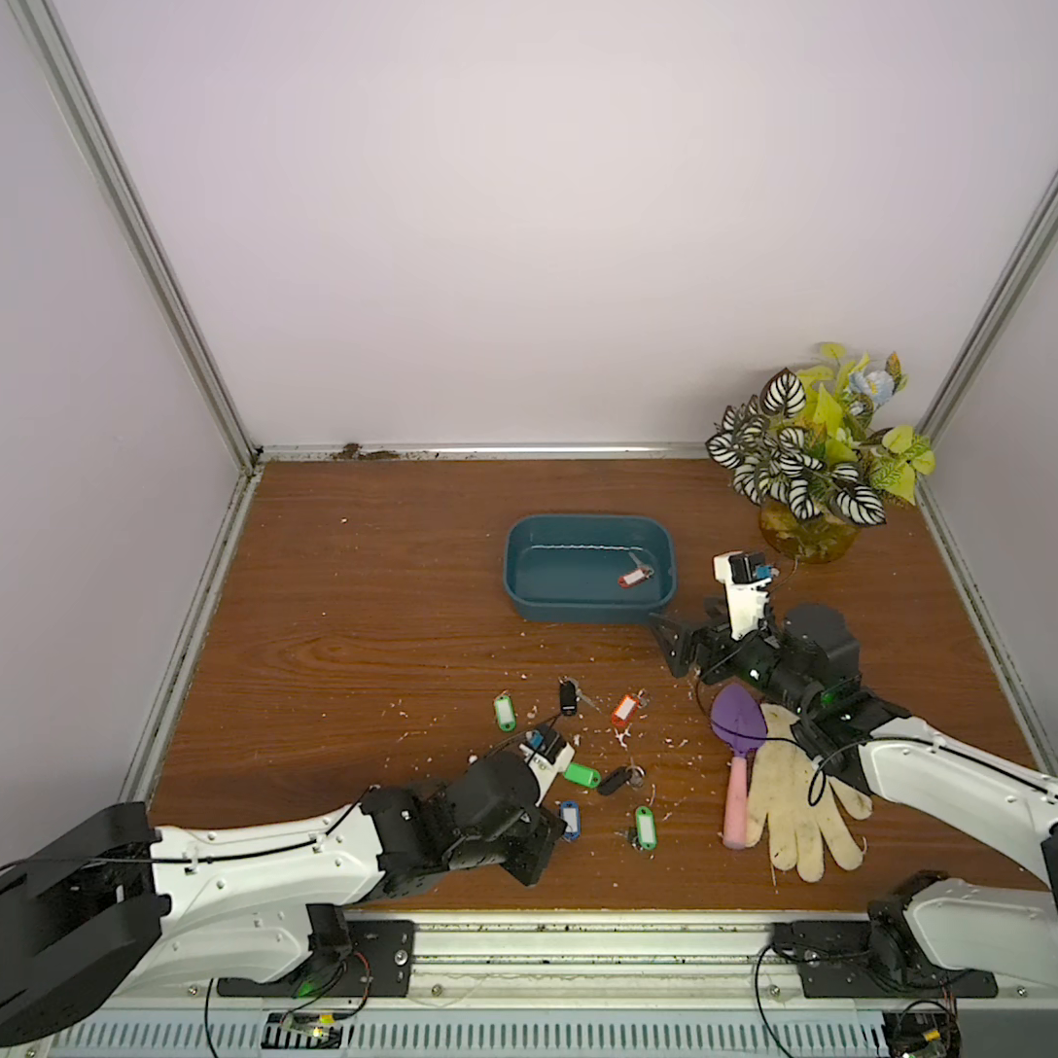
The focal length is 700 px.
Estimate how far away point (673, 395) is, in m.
1.176
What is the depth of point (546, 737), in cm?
74.6
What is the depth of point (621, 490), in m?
1.204
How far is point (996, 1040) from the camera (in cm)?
71.1
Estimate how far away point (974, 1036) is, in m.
0.711
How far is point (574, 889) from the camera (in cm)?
80.1
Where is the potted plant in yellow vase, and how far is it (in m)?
(809, 449), 0.906 m
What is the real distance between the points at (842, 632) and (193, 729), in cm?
82.0
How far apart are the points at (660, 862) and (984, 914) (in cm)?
34.1
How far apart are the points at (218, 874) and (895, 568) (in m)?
0.990
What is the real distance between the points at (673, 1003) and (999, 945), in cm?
33.5
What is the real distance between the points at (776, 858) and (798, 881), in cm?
3.2
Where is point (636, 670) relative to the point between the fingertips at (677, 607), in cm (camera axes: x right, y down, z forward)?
-3.2, 10.4, 12.6
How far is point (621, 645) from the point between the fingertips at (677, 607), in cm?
17.3
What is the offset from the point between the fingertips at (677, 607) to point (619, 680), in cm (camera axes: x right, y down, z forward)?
-5.6, 11.6, 11.6
